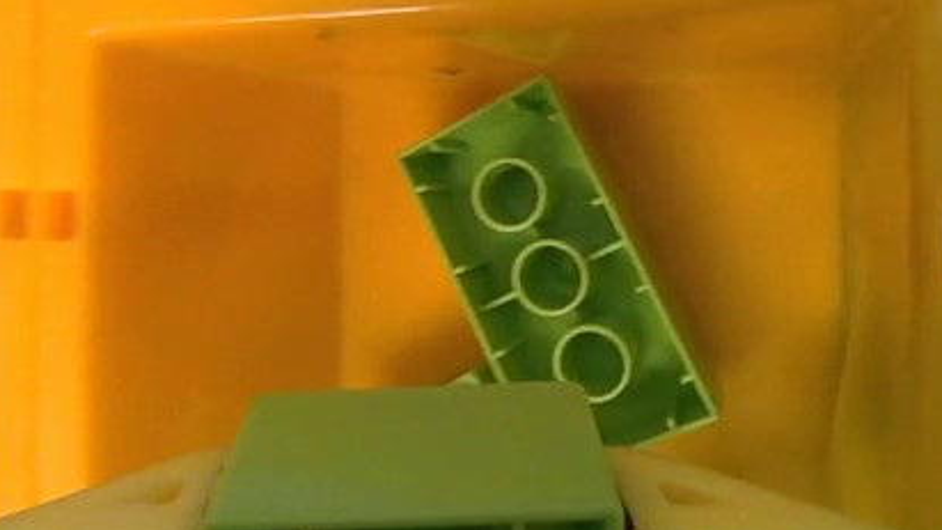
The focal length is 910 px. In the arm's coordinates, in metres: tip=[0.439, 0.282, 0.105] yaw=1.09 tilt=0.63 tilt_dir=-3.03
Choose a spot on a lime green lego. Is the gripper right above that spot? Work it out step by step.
Lime green lego: at (415, 473)
Where the gripper would land: (425, 490)
Error right in the image ≈ 0.005 m
Error up in the image ≈ 0.006 m
Image right, in the arm's axes = (cos(yaw), sin(yaw)) = (cos(1.09), sin(1.09)) = (0.462, 0.887)
Image up, in the arm's axes = (-sin(yaw), cos(yaw)) = (-0.887, 0.462)
Move = error right × image right + error up × image up = 0.005 × (0.462, 0.887) + 0.006 × (-0.887, 0.462) = (-0.003, 0.007) m
Target = tip + move = (0.439, 0.282) + (-0.003, 0.007) = (0.436, 0.289) m
Length of the move = √((-0.003)² + 0.007²) = 0.008 m
Lined up (within 0.02 m)? 0.008 < 0.02, so yes
